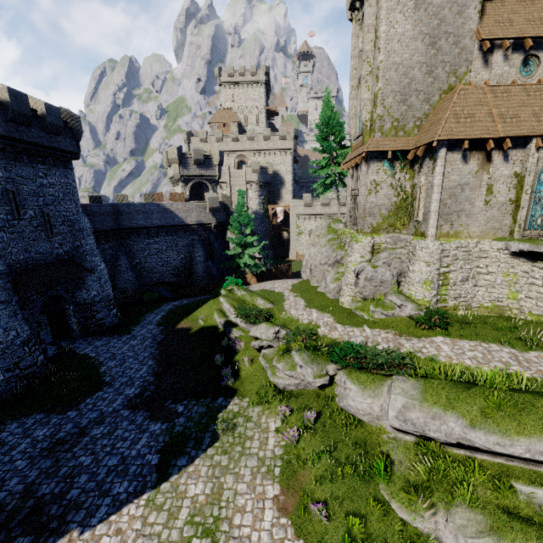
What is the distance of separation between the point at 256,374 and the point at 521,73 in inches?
980

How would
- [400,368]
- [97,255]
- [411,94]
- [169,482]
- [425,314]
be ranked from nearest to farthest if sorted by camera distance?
[169,482] < [400,368] < [425,314] < [411,94] < [97,255]

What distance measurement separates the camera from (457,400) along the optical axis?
29.0 ft

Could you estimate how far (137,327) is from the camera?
23500 millimetres

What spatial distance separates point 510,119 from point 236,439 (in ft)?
71.9

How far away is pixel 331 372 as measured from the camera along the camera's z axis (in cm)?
1341

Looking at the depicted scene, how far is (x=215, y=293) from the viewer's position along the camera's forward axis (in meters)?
27.1

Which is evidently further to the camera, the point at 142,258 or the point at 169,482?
the point at 142,258

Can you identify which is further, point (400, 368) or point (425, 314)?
point (425, 314)

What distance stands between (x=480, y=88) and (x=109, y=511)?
87.6ft

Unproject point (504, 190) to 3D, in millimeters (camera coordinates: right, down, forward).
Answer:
(13725, -4775, 16000)

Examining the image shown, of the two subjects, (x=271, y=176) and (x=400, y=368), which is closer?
(x=400, y=368)

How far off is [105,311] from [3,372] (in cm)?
884

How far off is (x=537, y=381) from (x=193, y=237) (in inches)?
1225

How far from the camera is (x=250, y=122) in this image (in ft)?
203

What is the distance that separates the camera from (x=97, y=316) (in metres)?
23.0

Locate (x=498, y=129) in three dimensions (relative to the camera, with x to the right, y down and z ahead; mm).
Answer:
(12513, -7835, 14969)

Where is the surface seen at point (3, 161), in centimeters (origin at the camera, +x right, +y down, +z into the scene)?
(-1601, -657, 1623)

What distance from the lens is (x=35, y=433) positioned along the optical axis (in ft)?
41.7

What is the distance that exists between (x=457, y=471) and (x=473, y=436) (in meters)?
1.60

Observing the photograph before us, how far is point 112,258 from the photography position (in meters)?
28.6

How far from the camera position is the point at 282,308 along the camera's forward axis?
20641 millimetres

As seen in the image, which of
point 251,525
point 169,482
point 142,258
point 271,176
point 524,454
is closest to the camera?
point 524,454
